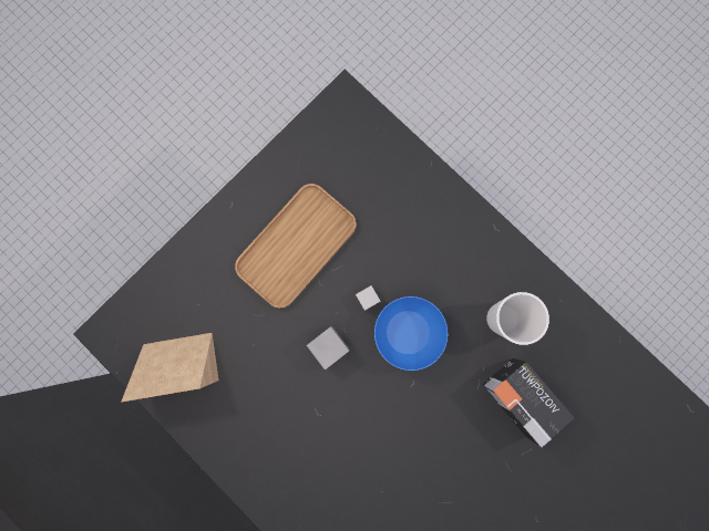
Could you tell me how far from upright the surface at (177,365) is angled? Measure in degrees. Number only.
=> 38
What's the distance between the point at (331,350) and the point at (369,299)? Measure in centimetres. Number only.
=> 9.5
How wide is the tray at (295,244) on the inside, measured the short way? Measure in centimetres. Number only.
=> 10.2
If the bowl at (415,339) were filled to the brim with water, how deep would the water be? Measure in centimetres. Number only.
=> 4.6
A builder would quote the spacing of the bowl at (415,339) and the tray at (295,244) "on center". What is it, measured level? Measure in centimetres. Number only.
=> 21.9
